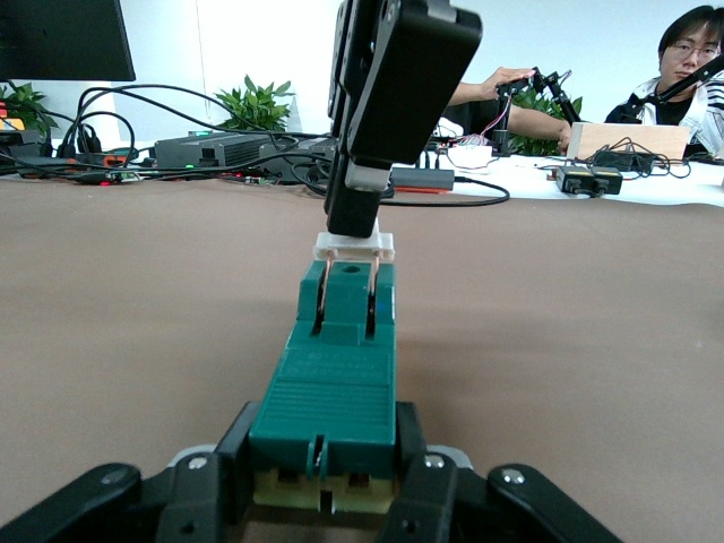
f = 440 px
Operator: From the viewpoint of this shot, is point (x=63, y=78) under 1 m away? Return a boolean.
Robot: true
Operator: I want to know how far point (x=125, y=169) is from the camera. Roughly is fine.
Robot: It's about 0.63 m away.
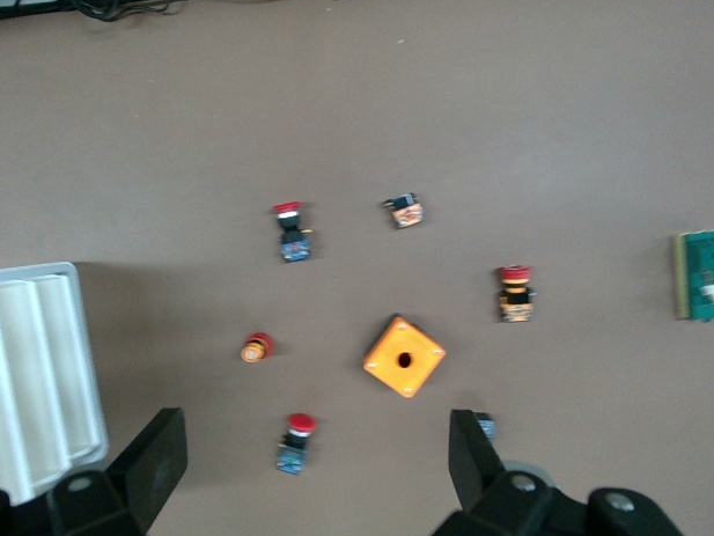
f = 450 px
Operator: From the viewpoint of this shot, is point (x=234, y=85) under 0.33 m away? Return a boolean.
Robot: false
Operator: I want to know how far point (x=123, y=233) is from the camera. Roughly is fine.
Robot: It's about 0.63 m away.
